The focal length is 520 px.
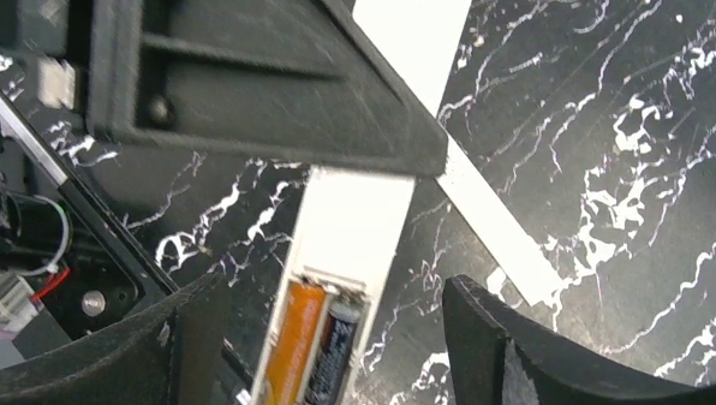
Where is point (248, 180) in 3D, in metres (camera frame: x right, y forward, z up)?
(-0.088, 0.418, 0.017)

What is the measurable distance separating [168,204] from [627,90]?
366mm

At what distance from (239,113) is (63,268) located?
0.36 metres

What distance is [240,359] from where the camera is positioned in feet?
1.29

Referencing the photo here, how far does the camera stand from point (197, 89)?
130 millimetres

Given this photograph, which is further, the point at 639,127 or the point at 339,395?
the point at 639,127

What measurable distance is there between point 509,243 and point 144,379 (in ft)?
1.05

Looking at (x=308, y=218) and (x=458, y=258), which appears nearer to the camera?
(x=308, y=218)

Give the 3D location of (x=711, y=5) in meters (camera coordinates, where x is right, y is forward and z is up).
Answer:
(0.262, 0.386, 0.146)

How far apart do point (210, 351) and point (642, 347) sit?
324 mm

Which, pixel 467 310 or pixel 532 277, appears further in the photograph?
pixel 532 277

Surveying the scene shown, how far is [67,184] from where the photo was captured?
44.4 cm

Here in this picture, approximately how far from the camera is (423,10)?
140mm

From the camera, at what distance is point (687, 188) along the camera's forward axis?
365mm

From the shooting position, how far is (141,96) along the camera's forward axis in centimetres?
11.8

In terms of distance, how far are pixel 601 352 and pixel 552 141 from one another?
0.15 m

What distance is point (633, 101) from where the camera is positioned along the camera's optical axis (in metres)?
0.38

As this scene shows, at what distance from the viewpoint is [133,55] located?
0.377 ft

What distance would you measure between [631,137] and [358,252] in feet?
1.02

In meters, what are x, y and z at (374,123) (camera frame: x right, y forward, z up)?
(0.004, 0.135, 0.020)

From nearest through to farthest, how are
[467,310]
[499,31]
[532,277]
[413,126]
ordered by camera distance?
[467,310], [413,126], [532,277], [499,31]

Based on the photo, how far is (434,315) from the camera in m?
0.38

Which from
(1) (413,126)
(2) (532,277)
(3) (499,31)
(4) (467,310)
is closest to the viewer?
(4) (467,310)
